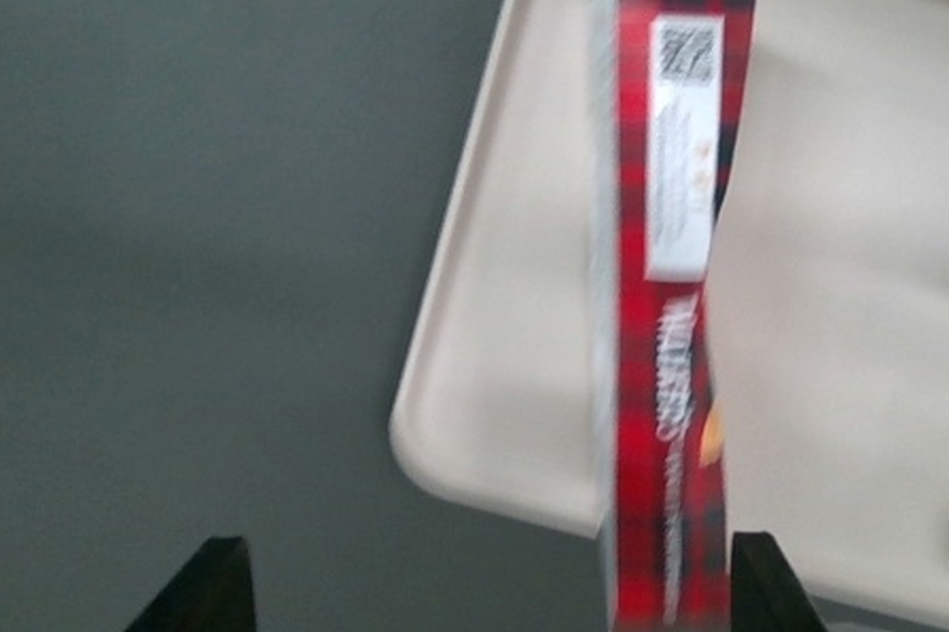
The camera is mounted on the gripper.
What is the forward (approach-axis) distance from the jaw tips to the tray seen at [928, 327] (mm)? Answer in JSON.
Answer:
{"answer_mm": 200}
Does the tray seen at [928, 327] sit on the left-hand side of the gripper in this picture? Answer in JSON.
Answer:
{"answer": false}
